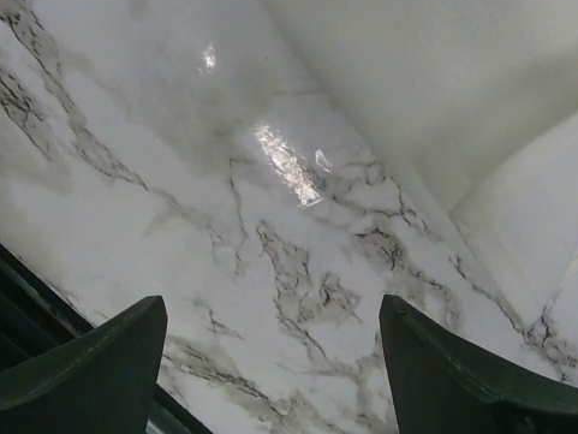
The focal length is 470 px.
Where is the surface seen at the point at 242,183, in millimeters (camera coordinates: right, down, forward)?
(-20, -14, 201)

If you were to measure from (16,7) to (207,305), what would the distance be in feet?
0.48

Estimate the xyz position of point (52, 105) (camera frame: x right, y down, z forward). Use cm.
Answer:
(-9.3, -4.4, 18.7)

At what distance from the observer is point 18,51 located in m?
0.18

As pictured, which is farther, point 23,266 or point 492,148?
point 23,266

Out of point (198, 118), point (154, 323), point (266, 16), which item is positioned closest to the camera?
point (154, 323)

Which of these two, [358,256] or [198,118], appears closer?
[198,118]

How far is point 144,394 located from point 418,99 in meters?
0.14

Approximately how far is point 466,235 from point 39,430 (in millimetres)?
179

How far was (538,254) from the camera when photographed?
0.690 feet

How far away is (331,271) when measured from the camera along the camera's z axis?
22.3 cm

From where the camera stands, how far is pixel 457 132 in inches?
7.27

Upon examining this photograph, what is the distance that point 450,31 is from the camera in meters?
0.17

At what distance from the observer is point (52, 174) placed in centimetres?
20.3

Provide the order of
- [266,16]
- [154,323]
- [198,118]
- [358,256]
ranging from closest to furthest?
[154,323] → [266,16] → [198,118] → [358,256]

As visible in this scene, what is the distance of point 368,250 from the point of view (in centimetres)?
21.6

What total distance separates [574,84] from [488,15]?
0.142 feet

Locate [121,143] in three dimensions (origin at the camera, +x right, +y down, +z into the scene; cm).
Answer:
(-6.8, -3.0, 19.4)

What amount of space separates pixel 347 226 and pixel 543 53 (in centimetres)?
9.8

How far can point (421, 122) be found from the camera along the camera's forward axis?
7.21 inches

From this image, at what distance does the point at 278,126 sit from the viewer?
0.19m

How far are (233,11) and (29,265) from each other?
15.7 cm

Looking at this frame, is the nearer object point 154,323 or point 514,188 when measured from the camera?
point 154,323
